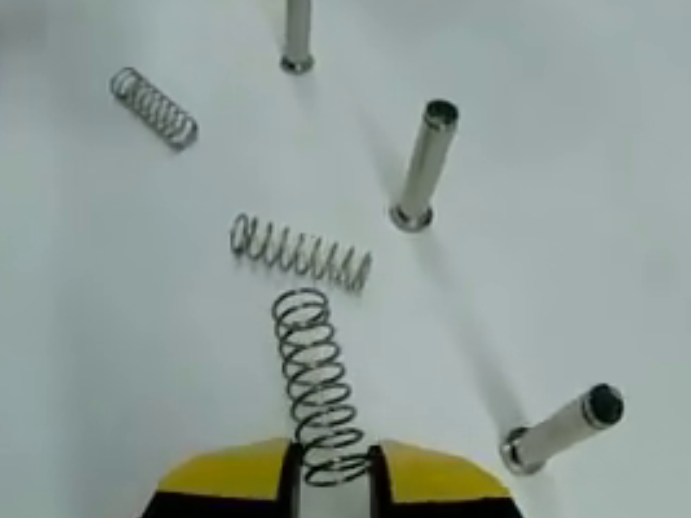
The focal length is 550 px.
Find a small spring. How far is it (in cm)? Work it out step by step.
Position in the image: (306, 255)
Endpoints: (232, 233), (368, 274)
Span in pixels = √((368 - 232)² + (274 - 233)²) = 142 px
Real span ≈ 5.4 cm
Depth = focal length × real span / span in pixels = 550 × 5.4 / 142 = 20.9 cm
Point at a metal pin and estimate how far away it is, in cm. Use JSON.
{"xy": [410, 211], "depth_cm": 21.2}
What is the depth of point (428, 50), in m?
0.288
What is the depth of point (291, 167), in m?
0.234
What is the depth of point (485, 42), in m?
0.298
